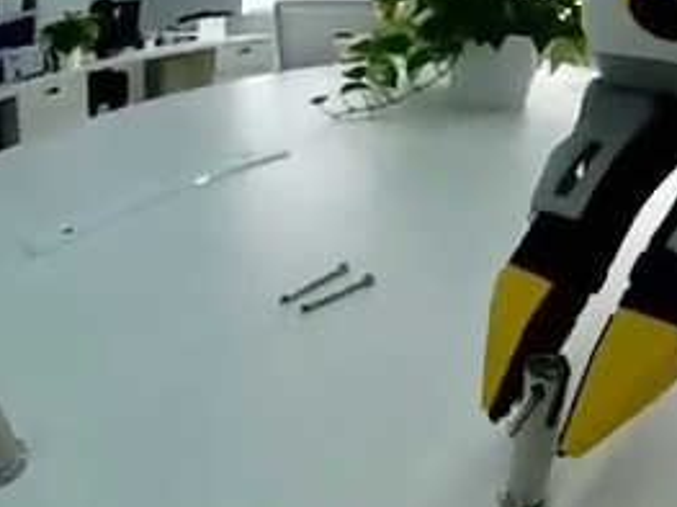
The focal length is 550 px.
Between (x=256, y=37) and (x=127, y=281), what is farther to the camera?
(x=256, y=37)

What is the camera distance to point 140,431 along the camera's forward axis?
0.740 ft

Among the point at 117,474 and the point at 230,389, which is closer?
the point at 117,474

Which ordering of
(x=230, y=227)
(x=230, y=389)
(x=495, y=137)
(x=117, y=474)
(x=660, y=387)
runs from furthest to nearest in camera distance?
(x=495, y=137)
(x=230, y=227)
(x=230, y=389)
(x=117, y=474)
(x=660, y=387)

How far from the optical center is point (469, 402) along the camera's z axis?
22.6 cm

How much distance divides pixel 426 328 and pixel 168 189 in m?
0.34

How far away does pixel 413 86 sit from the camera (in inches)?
36.19

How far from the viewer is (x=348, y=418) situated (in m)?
0.22

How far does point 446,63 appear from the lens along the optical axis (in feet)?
2.59

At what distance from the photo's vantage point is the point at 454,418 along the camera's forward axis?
218 millimetres

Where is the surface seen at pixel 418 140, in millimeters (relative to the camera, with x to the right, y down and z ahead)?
(90, -136, 647)

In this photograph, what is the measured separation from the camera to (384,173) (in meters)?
0.52

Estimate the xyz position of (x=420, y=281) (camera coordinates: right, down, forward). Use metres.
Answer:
(0.050, 0.017, 0.325)

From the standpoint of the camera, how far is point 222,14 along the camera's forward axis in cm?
370.5

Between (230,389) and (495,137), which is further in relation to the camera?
(495,137)

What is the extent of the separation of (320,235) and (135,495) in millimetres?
238

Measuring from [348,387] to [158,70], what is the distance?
386.3 cm

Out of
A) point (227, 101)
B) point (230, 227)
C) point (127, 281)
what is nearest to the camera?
point (127, 281)

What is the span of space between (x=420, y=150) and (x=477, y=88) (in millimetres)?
299

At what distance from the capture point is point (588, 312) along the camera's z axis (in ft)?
0.94

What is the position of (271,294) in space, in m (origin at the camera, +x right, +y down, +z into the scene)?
(-0.040, 0.023, 0.321)

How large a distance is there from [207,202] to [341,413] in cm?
29.5

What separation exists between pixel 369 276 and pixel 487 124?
495 millimetres
